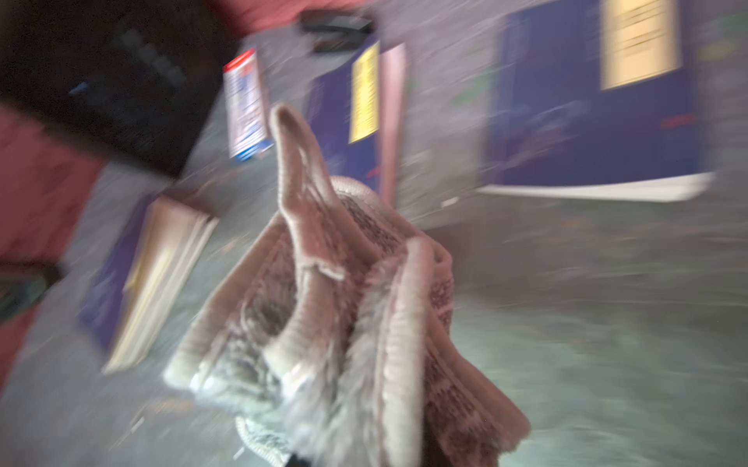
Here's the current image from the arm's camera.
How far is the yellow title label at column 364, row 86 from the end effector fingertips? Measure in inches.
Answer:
11.6 inches
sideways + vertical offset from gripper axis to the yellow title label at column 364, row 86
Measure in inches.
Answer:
left by 0.3 inches; up by 3.6 inches
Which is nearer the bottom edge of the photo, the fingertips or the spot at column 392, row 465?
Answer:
the spot at column 392, row 465
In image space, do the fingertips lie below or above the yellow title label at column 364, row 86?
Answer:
below
